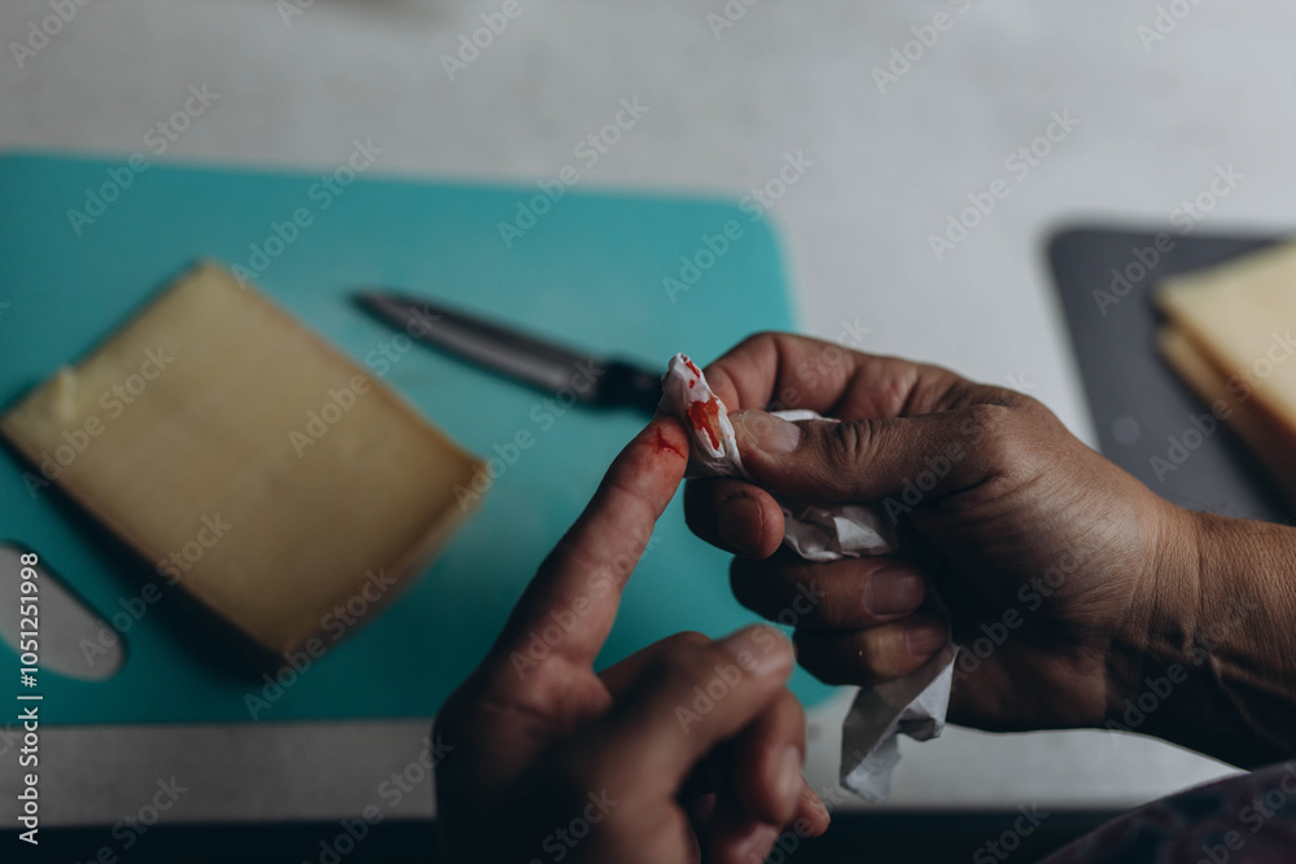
**For my depth test, please say which of the knife located at x=520, y=352 and the crumpled tissue is the farther object.**
the knife

